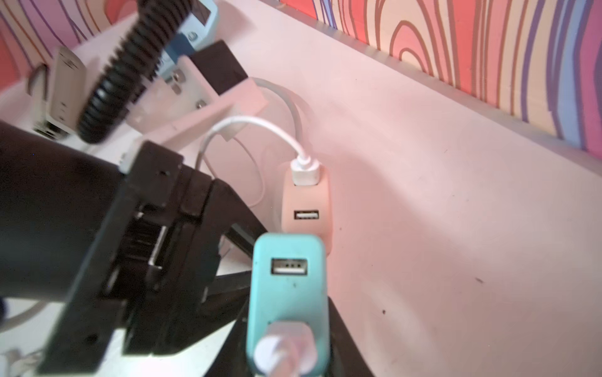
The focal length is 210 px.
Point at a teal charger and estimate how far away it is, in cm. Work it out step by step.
Pixel: (289, 296)
Endpoints: (249, 302), (327, 306)
Size in the image = √((327 − 249)² + (306 − 302)²) = 78 px
Real size ≈ 2.6 cm
Distance from the camera = focal length × real size / size in the image = 210 × 2.6 / 78 = 7.0 cm
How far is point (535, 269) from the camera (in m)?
0.140
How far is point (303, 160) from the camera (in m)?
0.094
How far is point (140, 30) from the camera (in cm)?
7.8
